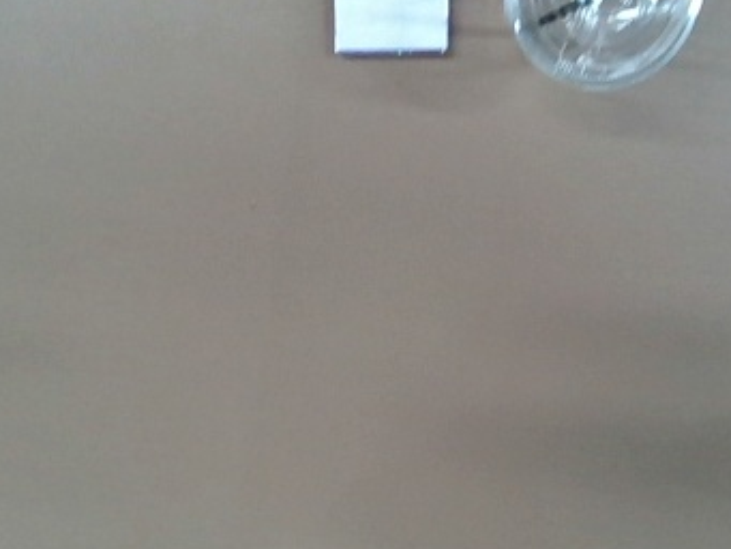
**Question:** How far does the point at [633, 369] lie from the point of view of this shot? No need to be exact. Answer in a sentence.
**Answer:** Looking through the camera, the point at [633, 369] is about 24 inches away.

**Question:** What's the distance from my viewpoint to the point at [519, 230]? No need to be exact. Answer in a sentence.
**Answer:** The picture puts the point at [519, 230] at a depth of 23 inches.

**Question:** Please tell me the depth of the point at [601, 425] as seen from the camera. No need to be exact. Answer in a sentence.
**Answer:** The point at [601, 425] sits 25 inches from the camera.

**Question:** Quick check: how far is the point at [3, 502] from the point at [547, 196]? No need to be exact. Answer in a sentence.
**Answer:** The direct distance between the point at [3, 502] and the point at [547, 196] works out to 19 inches.

**Question:** How far away from the viewer does the point at [386, 131] sit? No need to be exact. Answer in a sentence.
**Answer:** As far as I can tell, the point at [386, 131] is 23 inches from the camera.

